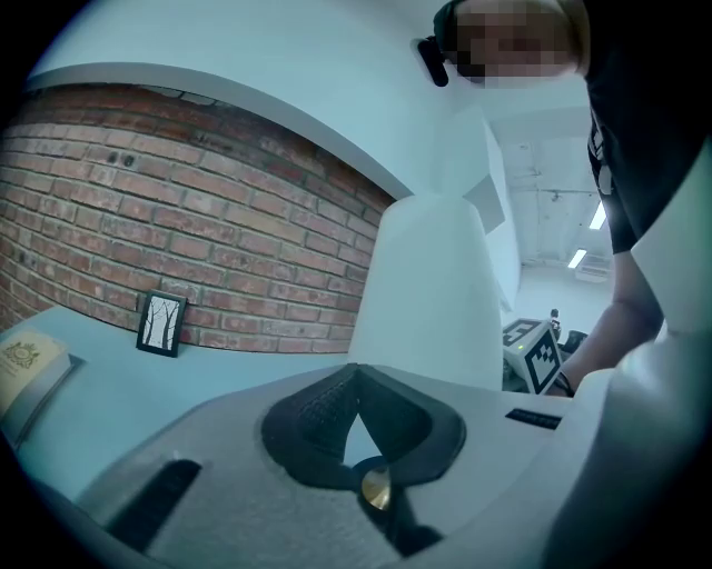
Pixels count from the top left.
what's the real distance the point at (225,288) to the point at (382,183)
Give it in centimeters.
About 62.4 cm
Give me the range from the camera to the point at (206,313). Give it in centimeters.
About 37.3 cm
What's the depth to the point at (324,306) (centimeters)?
About 58.9 cm
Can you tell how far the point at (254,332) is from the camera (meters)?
About 0.460 m
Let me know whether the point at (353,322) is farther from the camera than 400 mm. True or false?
True
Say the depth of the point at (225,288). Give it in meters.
About 0.398 m
